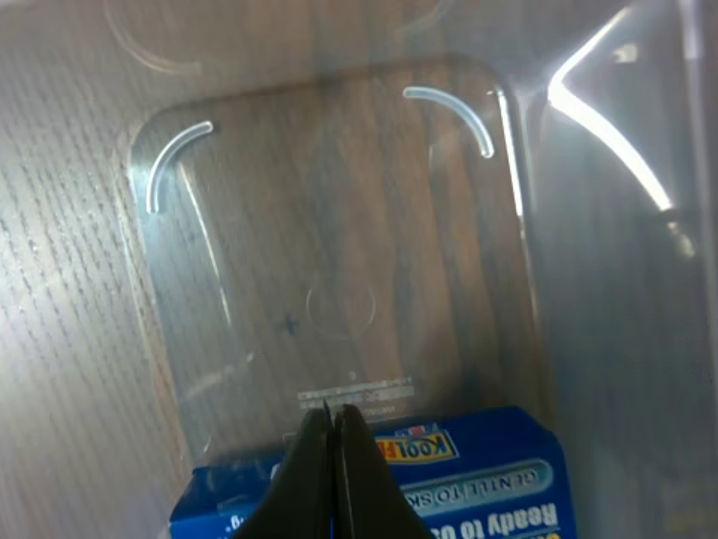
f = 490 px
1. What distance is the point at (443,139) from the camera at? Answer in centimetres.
14.1
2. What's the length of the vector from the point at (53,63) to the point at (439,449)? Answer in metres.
0.150
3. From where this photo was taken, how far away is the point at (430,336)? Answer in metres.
0.149
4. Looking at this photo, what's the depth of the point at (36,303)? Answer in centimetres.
13.9
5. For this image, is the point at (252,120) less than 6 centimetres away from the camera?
No
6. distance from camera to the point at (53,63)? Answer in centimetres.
13.1
